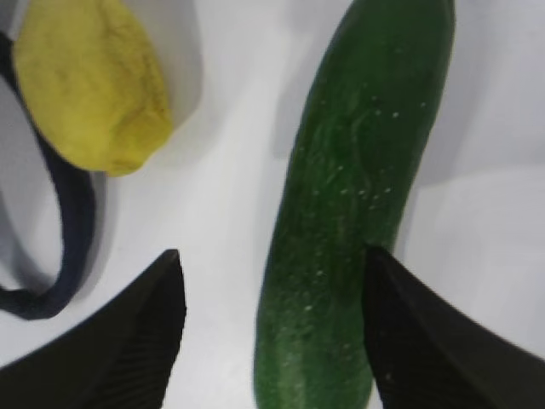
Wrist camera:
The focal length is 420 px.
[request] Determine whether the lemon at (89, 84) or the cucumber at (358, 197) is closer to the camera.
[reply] The cucumber
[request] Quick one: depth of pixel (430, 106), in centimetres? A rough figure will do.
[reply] Roughly 12 centimetres
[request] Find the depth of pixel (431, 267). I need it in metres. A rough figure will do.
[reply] Roughly 0.17 metres
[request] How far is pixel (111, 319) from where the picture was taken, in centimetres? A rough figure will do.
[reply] Roughly 8 centimetres
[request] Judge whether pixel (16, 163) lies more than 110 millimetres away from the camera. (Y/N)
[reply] Y
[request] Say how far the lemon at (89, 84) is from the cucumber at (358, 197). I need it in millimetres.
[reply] Roughly 105 millimetres
